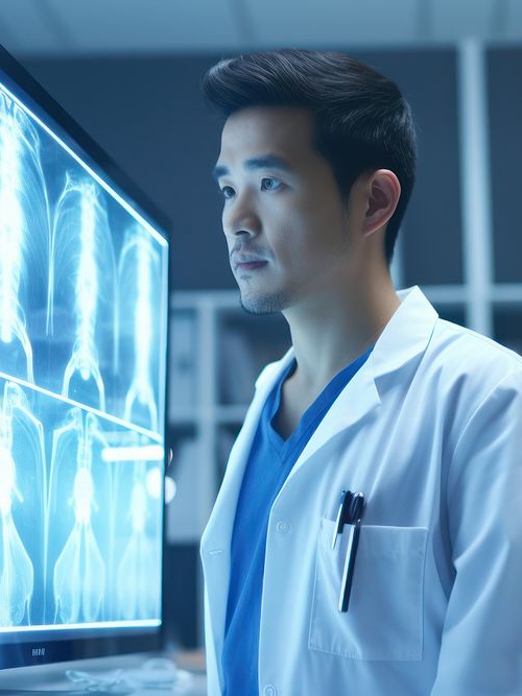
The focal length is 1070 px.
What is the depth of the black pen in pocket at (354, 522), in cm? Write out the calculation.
Opposite edges: (359, 492), (339, 611)
Real size ≈ 11.1 cm
Size in pixels = sqrt((359 - 339)^2 + (611 - 492)^2) = 121 px
Distance from the camera = focal length * real size / size in pixels = 1070 * 11.1 / 121 = 98.2 cm
